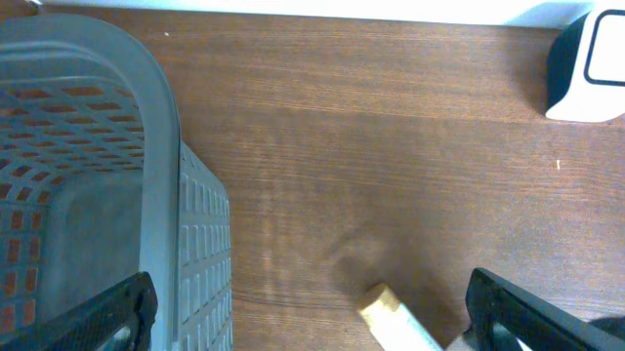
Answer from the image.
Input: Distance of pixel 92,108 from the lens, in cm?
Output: 25.7 centimetres.
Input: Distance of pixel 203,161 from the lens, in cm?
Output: 44.4 centimetres.
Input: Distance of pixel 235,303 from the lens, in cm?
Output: 41.2 centimetres.
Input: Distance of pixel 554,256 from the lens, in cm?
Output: 41.5 centimetres.
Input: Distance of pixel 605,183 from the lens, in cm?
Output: 42.9 centimetres.
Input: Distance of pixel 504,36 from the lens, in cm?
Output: 46.7 centimetres.
